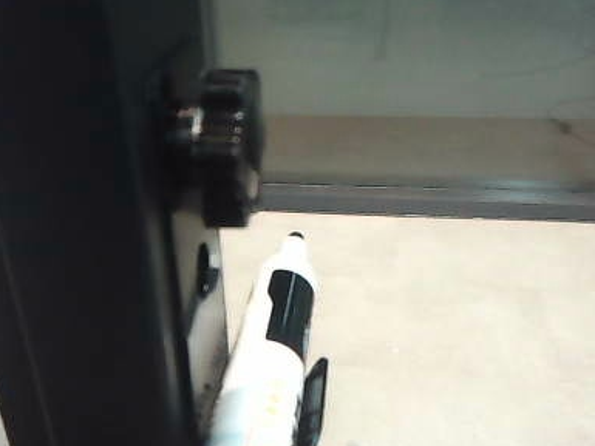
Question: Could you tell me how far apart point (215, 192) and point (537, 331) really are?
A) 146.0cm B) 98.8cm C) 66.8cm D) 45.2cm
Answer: A

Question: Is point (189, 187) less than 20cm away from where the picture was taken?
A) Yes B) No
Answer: A

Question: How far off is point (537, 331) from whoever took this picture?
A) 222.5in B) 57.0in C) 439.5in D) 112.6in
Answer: B

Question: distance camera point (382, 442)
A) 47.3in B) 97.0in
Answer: A

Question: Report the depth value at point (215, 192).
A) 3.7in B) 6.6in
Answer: A

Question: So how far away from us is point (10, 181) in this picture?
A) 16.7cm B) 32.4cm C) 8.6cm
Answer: C

